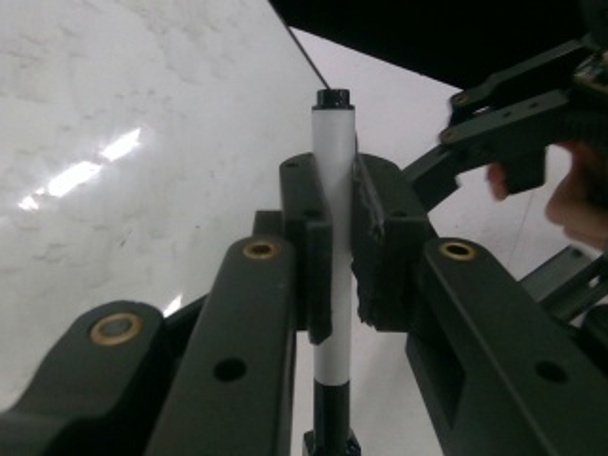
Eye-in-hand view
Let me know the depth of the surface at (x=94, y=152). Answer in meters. 0.176m
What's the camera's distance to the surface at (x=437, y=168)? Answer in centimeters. 17.3cm
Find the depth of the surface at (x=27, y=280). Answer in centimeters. 15.1cm
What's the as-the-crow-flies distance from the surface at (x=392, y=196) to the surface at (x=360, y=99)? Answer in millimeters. 338mm
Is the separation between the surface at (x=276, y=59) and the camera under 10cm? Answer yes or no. no
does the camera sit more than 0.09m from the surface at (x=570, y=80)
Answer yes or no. yes
